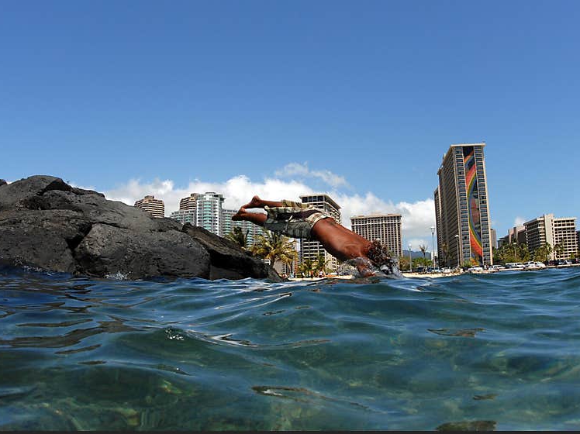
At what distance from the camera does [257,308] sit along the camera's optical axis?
18.5ft

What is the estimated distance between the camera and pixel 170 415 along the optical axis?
98.9 inches

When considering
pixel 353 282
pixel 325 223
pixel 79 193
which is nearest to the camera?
pixel 353 282

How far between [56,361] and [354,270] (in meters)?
7.85

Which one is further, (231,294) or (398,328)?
(231,294)

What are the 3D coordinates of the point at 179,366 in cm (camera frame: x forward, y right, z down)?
(329, -79, 108)

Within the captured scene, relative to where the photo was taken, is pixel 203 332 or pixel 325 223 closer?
pixel 203 332

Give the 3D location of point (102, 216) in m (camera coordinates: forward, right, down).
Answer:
(12.95, -5.22, 0.00)

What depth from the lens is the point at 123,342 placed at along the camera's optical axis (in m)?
3.88

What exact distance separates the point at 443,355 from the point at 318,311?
1.91 metres

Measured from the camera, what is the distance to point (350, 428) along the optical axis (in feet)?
7.64

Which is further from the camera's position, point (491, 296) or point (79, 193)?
point (79, 193)

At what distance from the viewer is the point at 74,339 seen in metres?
4.03

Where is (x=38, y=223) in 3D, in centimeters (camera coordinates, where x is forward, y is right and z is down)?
(1124, -606, 17)

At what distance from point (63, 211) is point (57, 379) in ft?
34.3

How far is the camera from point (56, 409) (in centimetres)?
251

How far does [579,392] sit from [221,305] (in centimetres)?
453

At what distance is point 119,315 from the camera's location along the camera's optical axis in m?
5.40

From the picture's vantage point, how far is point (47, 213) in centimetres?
1197

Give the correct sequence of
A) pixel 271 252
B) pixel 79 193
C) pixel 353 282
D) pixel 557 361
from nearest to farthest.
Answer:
pixel 557 361
pixel 353 282
pixel 79 193
pixel 271 252

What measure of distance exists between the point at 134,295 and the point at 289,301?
2.89 meters

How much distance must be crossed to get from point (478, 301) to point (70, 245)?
31.4 ft
